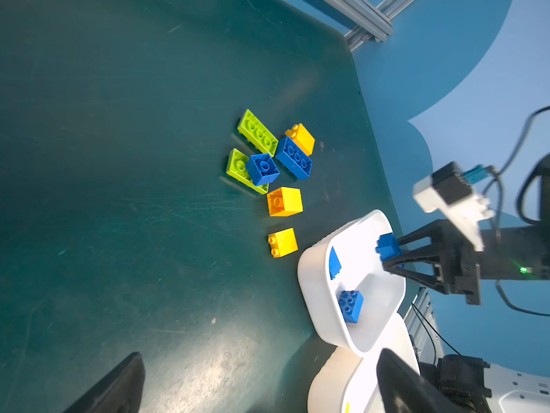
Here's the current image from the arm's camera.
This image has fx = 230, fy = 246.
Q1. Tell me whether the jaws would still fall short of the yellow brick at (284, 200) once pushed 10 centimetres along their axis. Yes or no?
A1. Yes

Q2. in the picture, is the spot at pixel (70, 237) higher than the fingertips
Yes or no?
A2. Yes

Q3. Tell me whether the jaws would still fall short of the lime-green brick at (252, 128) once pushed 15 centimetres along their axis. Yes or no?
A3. Yes

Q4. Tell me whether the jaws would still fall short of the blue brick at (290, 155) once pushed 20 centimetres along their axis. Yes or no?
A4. Yes

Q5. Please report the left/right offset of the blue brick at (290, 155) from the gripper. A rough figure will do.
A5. Right 5 centimetres

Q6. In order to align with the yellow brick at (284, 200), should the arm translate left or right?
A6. Right

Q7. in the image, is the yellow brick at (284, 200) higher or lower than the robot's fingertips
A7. Higher

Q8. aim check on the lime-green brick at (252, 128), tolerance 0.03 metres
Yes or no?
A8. No

